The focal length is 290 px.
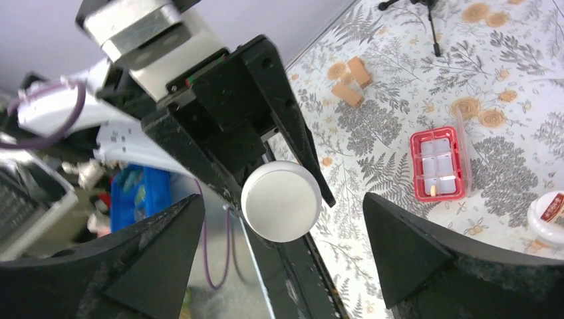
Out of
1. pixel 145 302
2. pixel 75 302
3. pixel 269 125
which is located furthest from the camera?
pixel 269 125

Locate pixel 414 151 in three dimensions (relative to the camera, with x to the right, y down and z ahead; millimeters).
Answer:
(207, -17, 459)

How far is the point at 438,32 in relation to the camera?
519mm

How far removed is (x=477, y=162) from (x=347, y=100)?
26.0cm

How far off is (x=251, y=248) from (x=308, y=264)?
0.482 feet

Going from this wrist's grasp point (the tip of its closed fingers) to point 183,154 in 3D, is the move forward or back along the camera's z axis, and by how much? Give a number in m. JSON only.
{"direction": "forward", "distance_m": 0.043}

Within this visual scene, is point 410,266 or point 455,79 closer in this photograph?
point 410,266

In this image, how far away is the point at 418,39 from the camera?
541 mm

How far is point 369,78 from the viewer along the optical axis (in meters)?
0.567

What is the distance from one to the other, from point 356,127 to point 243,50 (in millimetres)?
412

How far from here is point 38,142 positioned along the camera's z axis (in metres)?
0.384

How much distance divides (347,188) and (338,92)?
0.207 m

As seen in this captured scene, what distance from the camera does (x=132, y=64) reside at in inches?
6.51

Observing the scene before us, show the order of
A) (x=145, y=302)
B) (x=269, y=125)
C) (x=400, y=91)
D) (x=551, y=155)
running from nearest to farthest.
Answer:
(x=145, y=302)
(x=269, y=125)
(x=551, y=155)
(x=400, y=91)

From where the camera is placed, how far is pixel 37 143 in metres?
0.383

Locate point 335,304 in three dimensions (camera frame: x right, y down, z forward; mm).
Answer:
(84, 235, 473)

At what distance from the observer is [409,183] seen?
1.527ft

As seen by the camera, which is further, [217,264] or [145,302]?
[217,264]

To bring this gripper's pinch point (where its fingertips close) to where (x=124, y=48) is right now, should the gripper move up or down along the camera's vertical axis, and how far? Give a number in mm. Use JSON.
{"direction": "up", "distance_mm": 74}

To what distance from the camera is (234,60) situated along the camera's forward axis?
0.184 meters

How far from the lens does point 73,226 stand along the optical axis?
214.9cm

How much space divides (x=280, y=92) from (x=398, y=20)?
0.514 m

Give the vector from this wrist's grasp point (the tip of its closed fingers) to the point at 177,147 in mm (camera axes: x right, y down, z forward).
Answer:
(-69, -29, 39)

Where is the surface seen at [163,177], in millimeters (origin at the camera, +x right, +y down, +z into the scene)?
(-375, 46, 886)

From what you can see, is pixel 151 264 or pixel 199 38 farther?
pixel 199 38

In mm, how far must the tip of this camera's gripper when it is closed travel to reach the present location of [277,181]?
17

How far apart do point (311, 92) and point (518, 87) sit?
37.8cm
